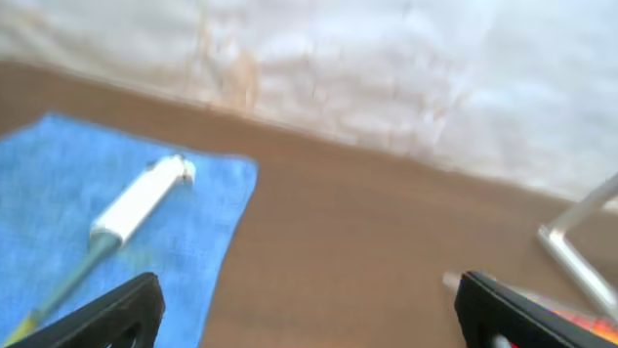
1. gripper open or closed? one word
open
2. Can you estimate how far the spot at <133, 209> is from the pale backdrop at <388, 77> in cm? Just the number.
46.7
3. please estimate depth for the point at <243, 147>
In cm, please. Just the number.
51.0
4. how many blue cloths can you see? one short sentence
There is one blue cloth.
5. I need the depth offset of the pale backdrop at <388, 77> relative to the point at <103, 217>, please. In cm, please. Just the number.
29.7
6. how far away is the spot at <133, 209> from the camera in this shot
In cm, please. Just the number.
29.9
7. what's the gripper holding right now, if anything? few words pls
nothing, it's empty
